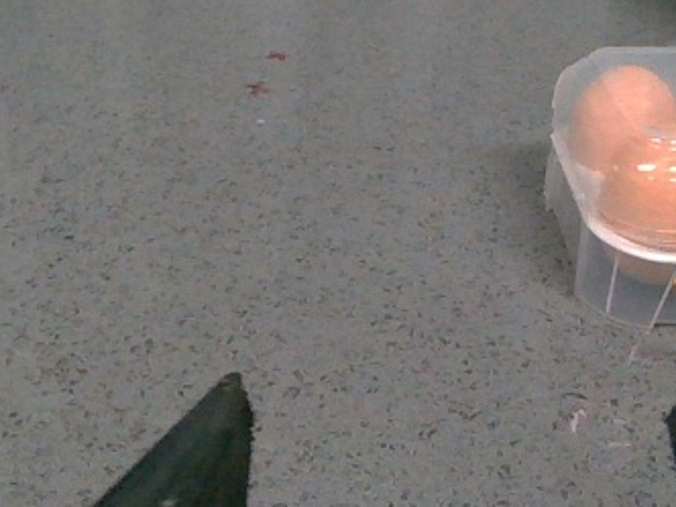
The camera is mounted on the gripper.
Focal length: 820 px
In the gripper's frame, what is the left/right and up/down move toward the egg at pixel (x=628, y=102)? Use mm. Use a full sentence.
To center the egg at pixel (x=628, y=102) on the tool axis, the gripper moves 78 millimeters to the right and 36 millimeters down.

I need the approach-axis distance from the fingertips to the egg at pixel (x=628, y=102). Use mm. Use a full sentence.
The gripper's remaining advance to be level with the egg at pixel (x=628, y=102) is 197 millimeters.

